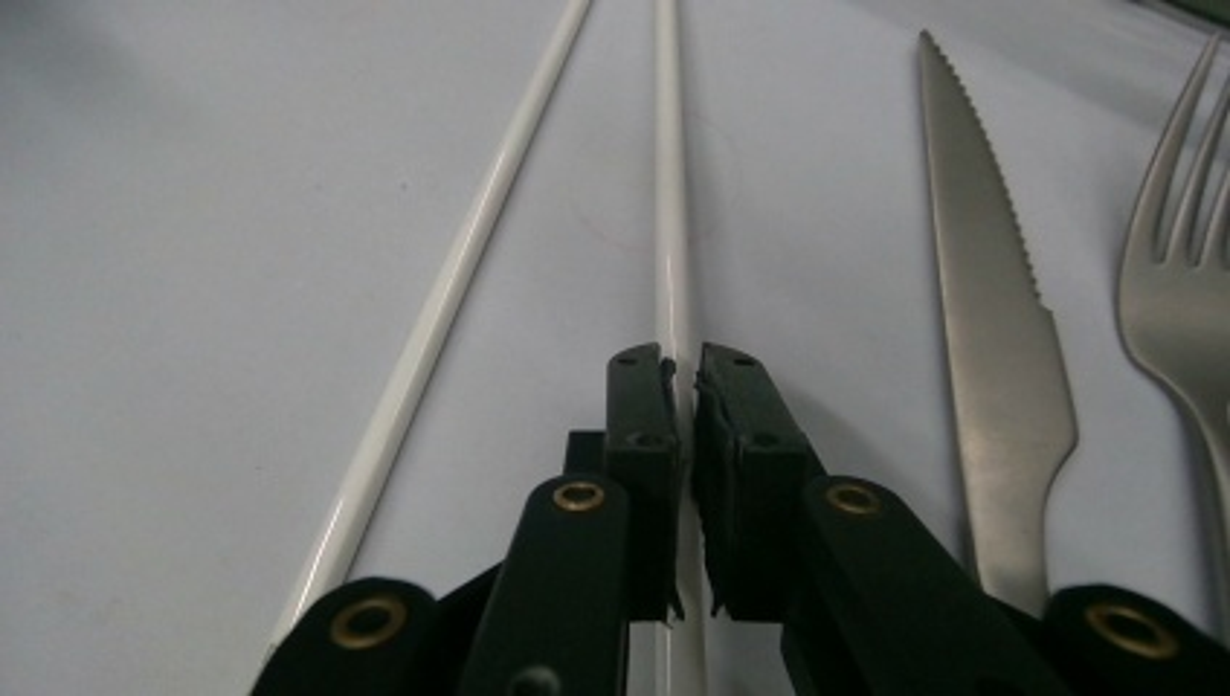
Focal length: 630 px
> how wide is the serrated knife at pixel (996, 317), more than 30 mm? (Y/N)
N.
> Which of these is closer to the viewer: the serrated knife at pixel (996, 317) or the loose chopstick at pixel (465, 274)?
The serrated knife.
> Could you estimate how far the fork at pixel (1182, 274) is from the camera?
About 12.1 cm.
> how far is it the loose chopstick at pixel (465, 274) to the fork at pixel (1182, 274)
About 14.4 cm.
